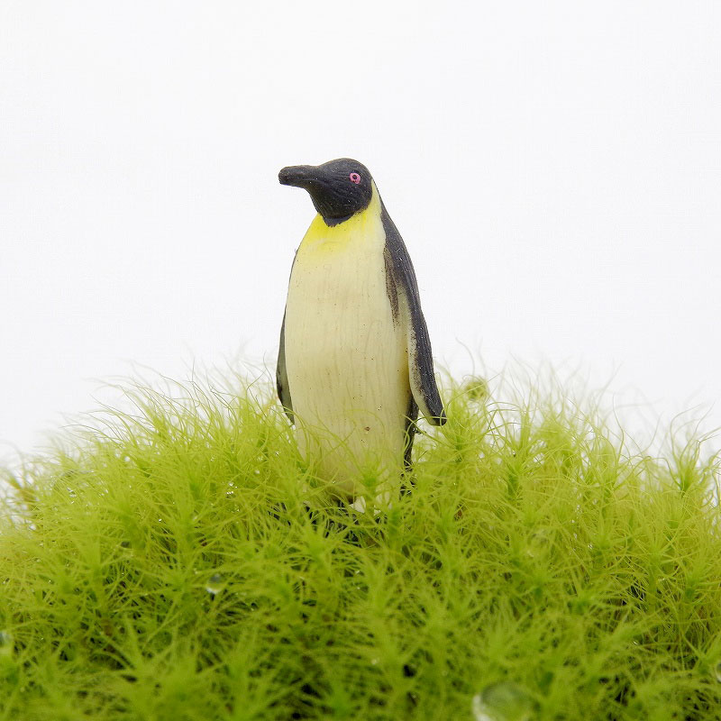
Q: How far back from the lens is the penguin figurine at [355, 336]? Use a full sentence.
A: Looking through the camera, the penguin figurine at [355, 336] is about 4.5 in away.
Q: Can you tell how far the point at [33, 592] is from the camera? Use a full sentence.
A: The distance from the camera to the point at [33, 592] is 4.2 in.
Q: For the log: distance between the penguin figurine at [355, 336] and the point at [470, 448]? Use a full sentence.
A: The distance from the penguin figurine at [355, 336] to the point at [470, 448] is 0.6 in.
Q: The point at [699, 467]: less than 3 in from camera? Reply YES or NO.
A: NO
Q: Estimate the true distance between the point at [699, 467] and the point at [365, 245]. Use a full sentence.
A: The distance of the point at [699, 467] from the point at [365, 245] is about 1.7 in.
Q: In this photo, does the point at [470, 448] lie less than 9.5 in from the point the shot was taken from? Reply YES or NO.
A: YES
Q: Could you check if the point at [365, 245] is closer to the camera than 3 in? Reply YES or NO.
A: NO
